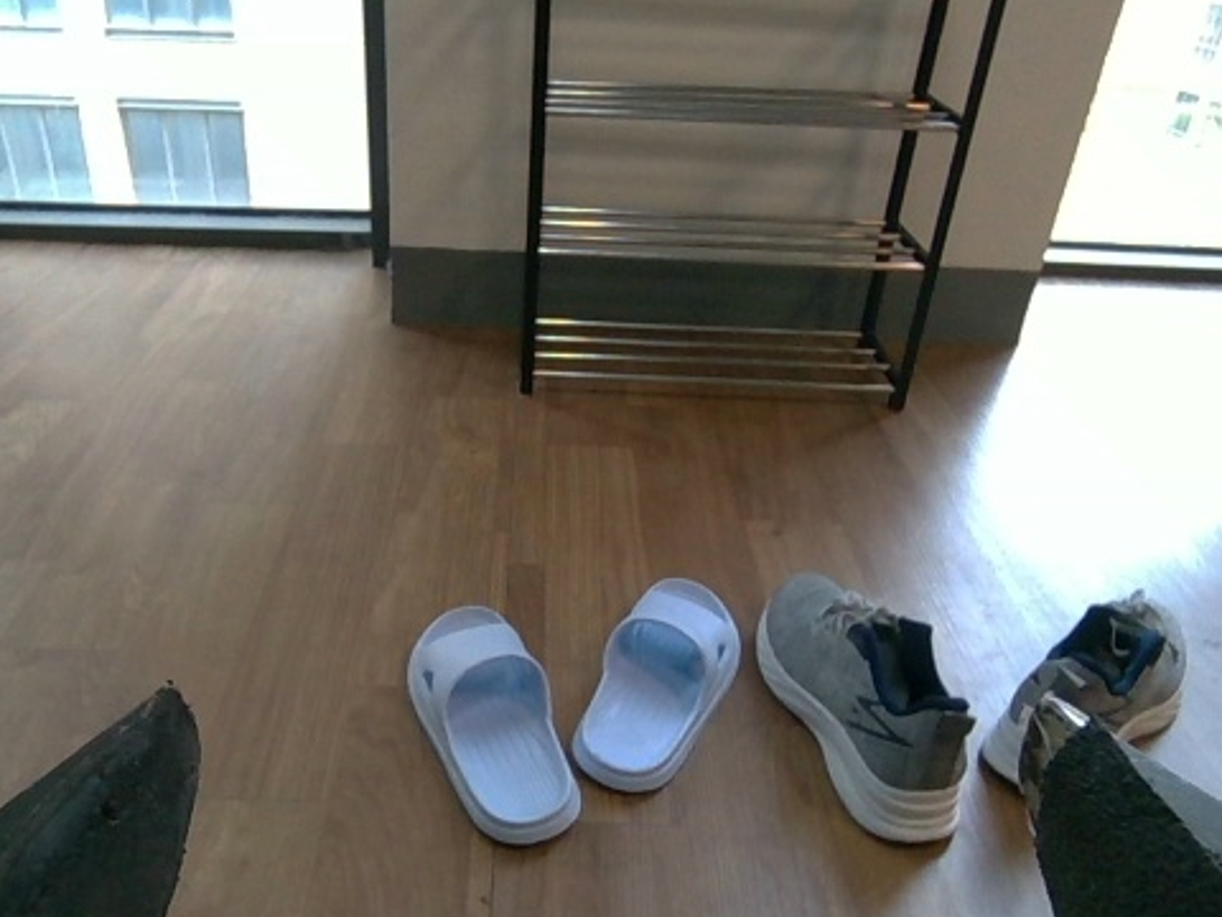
So how long's the grey sneaker seen at (846, 663)? roughly 228 millimetres
How wide is the grey sneaker seen at (846, 663), so I know how far to open the claw? roughly 99 millimetres
what is distance of the floor sneaker seen at (1116, 668) to the camera roughly 775 millimetres
